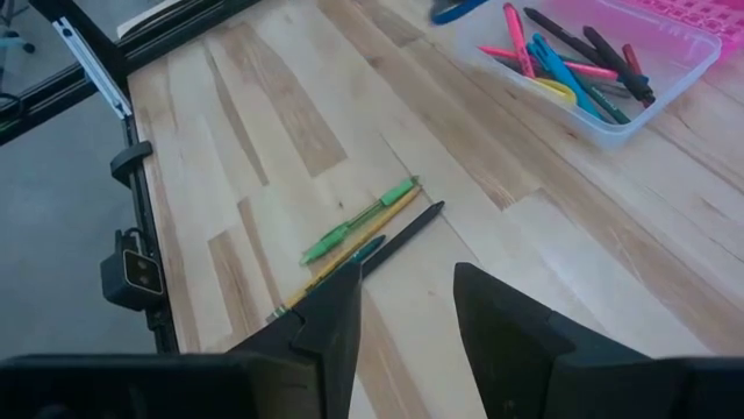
[request] If you extend the line from the black pen at (562, 34) through the yellow pencil at (403, 201) beyond the yellow pencil at (403, 201), does it keep heading right or left horizontally?
A: right B: left
[reply] B
[request] To keep a tool well away from the black pen at (562, 34), on which side of the green marker at (334, 238) should it wait, left or right in the image?
A: right B: left
[reply] B
[request] Scanning the photo bottom row first and moving up, which gets encountered later, the black pen at (562, 34) or the yellow pencil at (403, 201)?
A: the black pen B: the yellow pencil
[reply] A
